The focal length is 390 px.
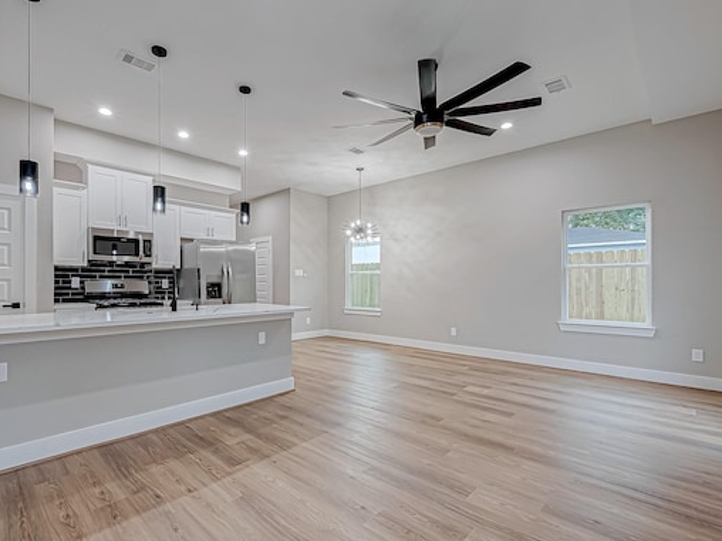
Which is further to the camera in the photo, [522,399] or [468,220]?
[468,220]

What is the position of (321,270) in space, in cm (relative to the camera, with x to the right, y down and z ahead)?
(-86, 1, 822)

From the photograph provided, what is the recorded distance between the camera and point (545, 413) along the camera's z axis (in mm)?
3617

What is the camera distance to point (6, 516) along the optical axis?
1.80m

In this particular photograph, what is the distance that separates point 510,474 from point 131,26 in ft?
13.3

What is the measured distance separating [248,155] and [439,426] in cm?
453

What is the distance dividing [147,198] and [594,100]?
548 centimetres

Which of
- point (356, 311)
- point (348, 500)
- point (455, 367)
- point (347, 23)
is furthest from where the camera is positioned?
point (356, 311)

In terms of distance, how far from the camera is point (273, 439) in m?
2.85

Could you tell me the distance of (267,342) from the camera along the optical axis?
3.91 m

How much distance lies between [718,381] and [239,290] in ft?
19.8

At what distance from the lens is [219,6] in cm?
266

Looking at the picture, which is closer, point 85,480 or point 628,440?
point 85,480

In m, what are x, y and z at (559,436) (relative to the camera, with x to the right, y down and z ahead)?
(1.50, 1.28, 3.11)

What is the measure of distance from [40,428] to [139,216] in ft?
11.2

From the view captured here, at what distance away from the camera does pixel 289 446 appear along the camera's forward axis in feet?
8.99

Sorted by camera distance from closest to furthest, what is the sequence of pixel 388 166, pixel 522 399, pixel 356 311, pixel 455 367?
pixel 522 399 < pixel 455 367 < pixel 388 166 < pixel 356 311

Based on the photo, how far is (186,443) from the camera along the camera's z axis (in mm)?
2724

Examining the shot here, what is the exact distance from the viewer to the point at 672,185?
4785 millimetres

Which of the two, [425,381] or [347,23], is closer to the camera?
[347,23]

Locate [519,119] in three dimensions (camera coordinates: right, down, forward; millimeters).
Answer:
(1811, -1742, 4791)

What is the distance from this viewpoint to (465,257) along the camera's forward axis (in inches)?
251

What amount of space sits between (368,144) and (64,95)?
11.4 ft
